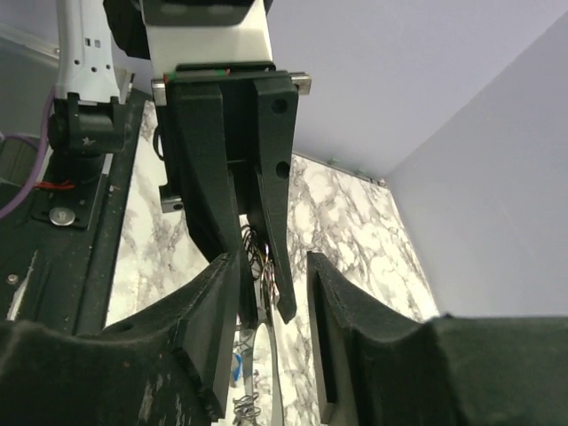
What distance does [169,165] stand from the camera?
20.4cm

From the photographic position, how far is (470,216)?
0.816 m

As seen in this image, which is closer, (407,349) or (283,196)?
(407,349)

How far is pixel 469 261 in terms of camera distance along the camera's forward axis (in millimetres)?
797

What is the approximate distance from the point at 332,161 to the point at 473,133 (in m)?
0.362

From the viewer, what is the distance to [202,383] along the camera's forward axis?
86mm

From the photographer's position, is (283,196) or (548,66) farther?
(548,66)

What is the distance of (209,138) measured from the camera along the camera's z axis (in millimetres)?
160

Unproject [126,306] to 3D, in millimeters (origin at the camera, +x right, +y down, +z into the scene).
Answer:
(-213, 121, 459)

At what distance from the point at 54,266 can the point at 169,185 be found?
32.7cm

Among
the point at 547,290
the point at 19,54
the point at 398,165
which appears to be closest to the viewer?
the point at 19,54

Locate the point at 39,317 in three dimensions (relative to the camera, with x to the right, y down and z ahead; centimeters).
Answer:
(-28.9, 11.9, 40.2)

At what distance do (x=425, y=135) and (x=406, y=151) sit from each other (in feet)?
0.225

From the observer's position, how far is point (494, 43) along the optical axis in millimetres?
762

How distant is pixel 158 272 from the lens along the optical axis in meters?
0.509

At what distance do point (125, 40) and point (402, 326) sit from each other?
0.902 feet

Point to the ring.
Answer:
[266, 257]

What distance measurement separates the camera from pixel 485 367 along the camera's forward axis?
3.0 cm
